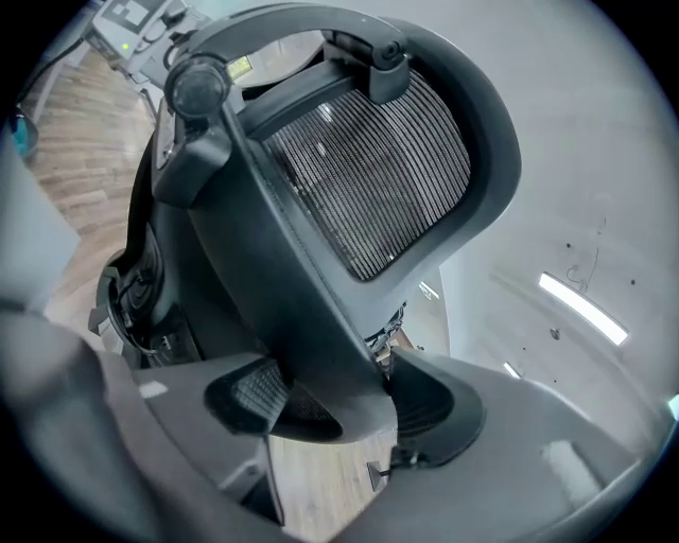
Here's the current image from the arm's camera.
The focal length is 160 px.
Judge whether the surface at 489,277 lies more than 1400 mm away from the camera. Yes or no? Yes.
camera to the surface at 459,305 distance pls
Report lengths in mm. Approx. 2705 mm.
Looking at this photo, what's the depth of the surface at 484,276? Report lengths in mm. Approx. 2359 mm.
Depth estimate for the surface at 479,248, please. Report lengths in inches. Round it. Approx. 83 in.
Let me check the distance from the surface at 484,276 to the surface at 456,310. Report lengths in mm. Approx. 857 mm.
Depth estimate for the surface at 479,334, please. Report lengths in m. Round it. Approx. 3.25 m.
